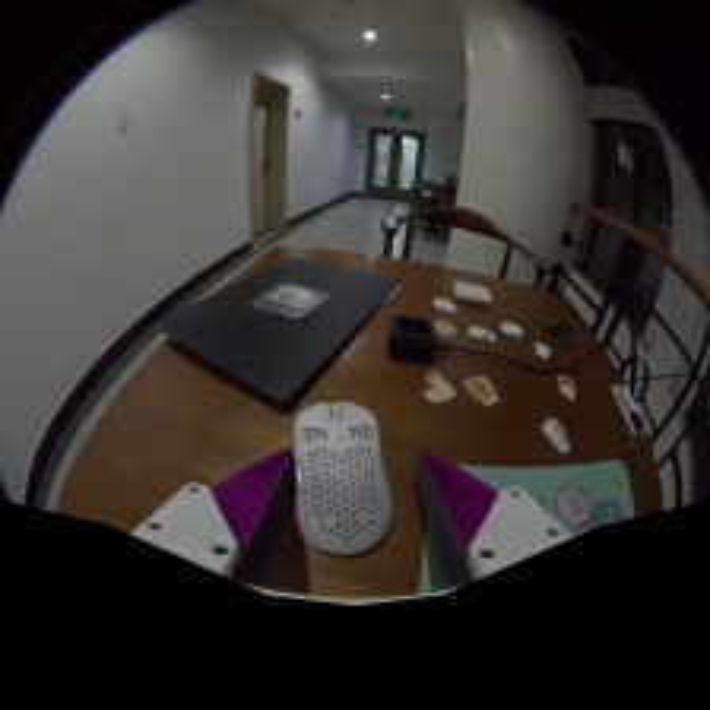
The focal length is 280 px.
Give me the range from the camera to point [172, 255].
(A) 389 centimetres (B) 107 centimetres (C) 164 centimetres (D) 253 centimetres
C

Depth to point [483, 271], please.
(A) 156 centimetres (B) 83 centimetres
A

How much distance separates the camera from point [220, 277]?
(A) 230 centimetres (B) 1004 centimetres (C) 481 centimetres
A

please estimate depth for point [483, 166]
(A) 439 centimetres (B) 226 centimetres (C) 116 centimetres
C

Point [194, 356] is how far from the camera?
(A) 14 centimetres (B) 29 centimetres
B

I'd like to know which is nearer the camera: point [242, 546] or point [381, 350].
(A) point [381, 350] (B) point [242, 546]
B

